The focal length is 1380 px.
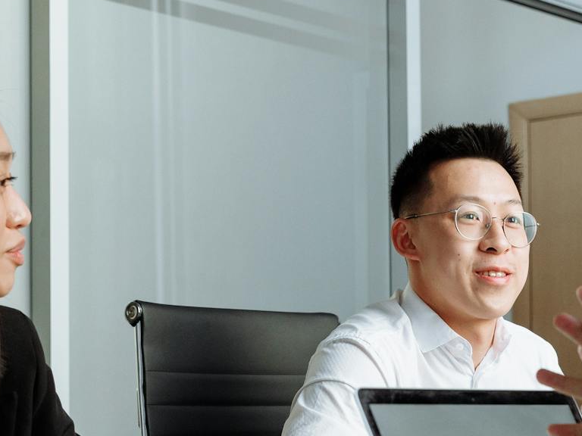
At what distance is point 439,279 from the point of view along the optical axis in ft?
7.91

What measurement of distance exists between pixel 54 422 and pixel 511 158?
112 cm

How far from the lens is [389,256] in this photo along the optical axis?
13.1ft

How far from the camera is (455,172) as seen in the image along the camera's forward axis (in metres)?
2.48

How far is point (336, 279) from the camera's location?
154 inches

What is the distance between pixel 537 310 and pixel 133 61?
268 centimetres

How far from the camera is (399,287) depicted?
402cm

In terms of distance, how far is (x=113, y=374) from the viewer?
3247 millimetres

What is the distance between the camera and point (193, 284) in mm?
3512

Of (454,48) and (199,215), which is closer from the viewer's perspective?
(199,215)

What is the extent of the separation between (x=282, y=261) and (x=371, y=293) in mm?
373

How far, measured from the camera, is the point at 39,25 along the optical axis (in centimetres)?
326

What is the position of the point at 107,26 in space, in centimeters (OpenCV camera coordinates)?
(-44, -46, 342)

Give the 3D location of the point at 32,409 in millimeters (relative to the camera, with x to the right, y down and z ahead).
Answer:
(-341, 253, 1843)

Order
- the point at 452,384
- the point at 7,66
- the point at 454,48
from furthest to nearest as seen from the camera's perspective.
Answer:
the point at 454,48
the point at 7,66
the point at 452,384

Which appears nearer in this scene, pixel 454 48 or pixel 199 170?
pixel 199 170

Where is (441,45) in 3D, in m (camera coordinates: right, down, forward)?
(0.57, -0.65, 5.20)

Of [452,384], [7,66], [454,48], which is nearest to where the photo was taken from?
[452,384]

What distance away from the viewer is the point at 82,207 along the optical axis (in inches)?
130

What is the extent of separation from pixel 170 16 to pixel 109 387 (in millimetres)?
970

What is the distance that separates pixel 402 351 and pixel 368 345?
0.10 metres

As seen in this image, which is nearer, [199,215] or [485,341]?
[485,341]

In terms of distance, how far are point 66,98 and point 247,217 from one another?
633mm
